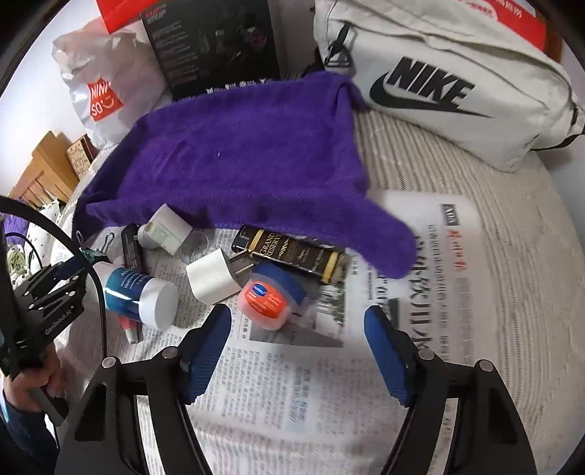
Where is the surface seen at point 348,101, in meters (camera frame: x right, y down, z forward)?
(0.058, -0.147, 0.206)

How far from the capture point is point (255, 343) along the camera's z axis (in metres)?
0.131

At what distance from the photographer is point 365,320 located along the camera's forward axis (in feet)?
0.348

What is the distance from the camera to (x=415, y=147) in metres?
0.207

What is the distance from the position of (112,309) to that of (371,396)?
18.3 cm

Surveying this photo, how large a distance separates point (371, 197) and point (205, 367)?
0.163 metres

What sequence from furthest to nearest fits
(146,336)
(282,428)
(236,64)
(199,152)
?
(236,64) > (199,152) > (146,336) > (282,428)

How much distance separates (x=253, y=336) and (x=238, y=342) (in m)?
0.012

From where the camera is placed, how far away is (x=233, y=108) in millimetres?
273

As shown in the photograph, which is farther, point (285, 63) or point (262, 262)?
point (285, 63)

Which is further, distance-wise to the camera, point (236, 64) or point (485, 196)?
point (236, 64)

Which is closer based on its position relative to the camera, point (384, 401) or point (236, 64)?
point (384, 401)

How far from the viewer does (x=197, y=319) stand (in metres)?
0.144

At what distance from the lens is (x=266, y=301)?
12.6 centimetres

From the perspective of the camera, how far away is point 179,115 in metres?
0.285

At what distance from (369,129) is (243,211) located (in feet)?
0.588

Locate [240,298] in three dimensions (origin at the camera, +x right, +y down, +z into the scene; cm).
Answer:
(-3.2, 3.7, 13.1)

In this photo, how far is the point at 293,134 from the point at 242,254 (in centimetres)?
14.8

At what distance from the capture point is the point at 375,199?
171mm

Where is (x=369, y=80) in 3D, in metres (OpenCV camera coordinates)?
(0.088, -0.185, 0.206)

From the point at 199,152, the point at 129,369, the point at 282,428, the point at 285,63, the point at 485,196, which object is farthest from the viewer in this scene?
the point at 285,63

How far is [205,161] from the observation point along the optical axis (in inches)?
8.88
